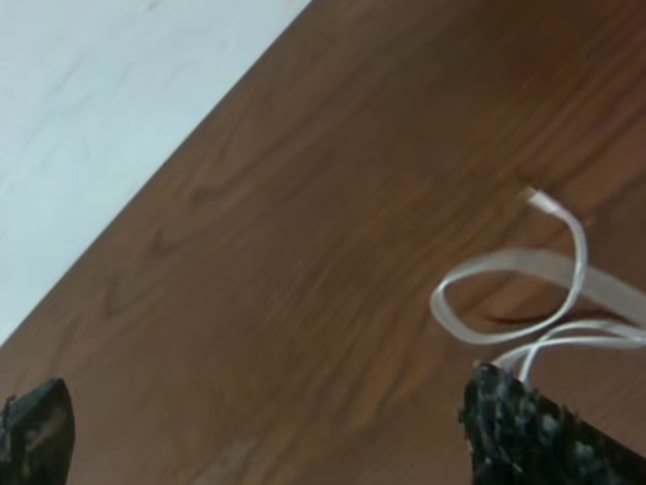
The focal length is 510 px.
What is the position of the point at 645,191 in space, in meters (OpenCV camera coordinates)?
(0.203, -0.032, 0.347)

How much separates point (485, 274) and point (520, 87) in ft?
0.475

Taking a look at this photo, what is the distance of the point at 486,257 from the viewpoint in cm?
37.9

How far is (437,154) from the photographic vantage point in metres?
0.415

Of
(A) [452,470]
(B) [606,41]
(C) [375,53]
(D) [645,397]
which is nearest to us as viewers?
(D) [645,397]

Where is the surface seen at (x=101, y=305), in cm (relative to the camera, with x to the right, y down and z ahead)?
(-25.1, 7.2, 54.5)

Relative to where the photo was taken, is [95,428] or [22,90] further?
[95,428]

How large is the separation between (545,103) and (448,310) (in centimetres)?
16.6

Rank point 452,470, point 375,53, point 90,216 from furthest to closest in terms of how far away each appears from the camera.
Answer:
1. point 90,216
2. point 375,53
3. point 452,470

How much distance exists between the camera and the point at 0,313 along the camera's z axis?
1.851ft

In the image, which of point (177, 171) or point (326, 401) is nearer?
point (326, 401)

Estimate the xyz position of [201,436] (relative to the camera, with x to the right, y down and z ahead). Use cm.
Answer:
(-11.2, 17.6, 44.8)

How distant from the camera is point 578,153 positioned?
1.214 ft

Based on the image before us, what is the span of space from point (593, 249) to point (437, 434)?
0.531 feet

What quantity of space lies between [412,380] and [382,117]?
21.9 cm

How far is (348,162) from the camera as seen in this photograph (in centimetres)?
45.0

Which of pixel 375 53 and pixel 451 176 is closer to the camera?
pixel 451 176

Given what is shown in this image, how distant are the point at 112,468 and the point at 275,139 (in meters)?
0.368

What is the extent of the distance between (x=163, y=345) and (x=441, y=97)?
1.135 ft

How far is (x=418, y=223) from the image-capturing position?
408 millimetres

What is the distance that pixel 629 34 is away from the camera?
37.5 centimetres

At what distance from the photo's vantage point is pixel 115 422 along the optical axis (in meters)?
0.496

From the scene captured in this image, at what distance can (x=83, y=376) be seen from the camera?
53.3cm
